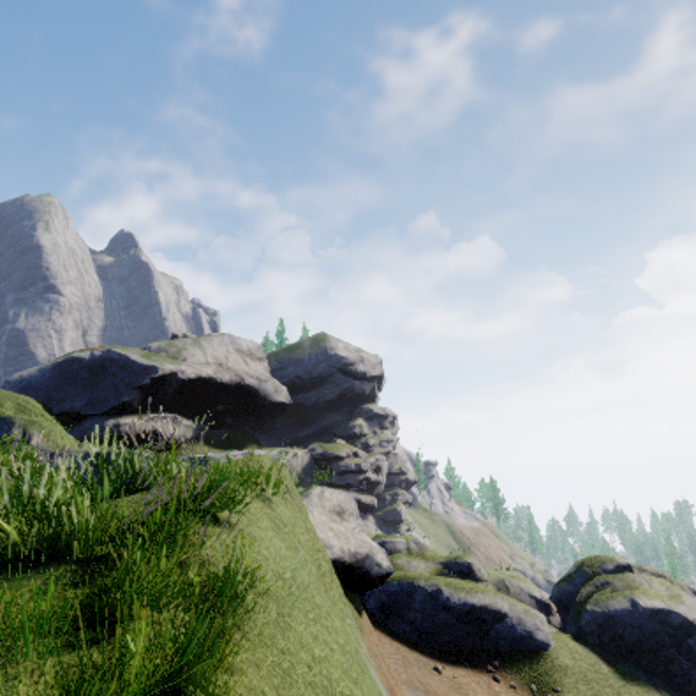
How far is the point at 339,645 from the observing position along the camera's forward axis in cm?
859

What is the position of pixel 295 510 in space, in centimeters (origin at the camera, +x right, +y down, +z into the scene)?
(-111, 339, 1236)

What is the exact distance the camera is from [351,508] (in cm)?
1558

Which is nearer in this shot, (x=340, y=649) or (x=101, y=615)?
(x=101, y=615)

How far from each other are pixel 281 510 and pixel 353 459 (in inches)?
2259

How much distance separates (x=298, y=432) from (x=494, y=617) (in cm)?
5200

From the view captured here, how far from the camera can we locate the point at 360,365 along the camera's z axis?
7332cm

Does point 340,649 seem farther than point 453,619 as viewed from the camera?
No

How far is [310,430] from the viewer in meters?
72.4

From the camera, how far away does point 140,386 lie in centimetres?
5035

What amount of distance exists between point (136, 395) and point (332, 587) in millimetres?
42735

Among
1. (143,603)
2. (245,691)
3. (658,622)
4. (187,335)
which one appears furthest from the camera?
(187,335)

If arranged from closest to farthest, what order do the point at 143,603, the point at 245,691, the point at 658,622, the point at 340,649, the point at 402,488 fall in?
the point at 143,603
the point at 245,691
the point at 340,649
the point at 658,622
the point at 402,488

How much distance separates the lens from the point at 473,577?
79.0 ft

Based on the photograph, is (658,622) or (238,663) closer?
(238,663)

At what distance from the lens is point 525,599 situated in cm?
2412

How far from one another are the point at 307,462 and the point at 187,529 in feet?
194

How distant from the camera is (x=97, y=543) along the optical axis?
6333mm

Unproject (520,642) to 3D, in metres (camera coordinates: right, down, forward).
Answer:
(6.10, 10.31, 21.21)

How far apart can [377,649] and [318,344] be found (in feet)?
197

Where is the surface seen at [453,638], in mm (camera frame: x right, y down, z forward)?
(3721, 10151, 21139)

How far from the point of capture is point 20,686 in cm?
427

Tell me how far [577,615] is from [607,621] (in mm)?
1201
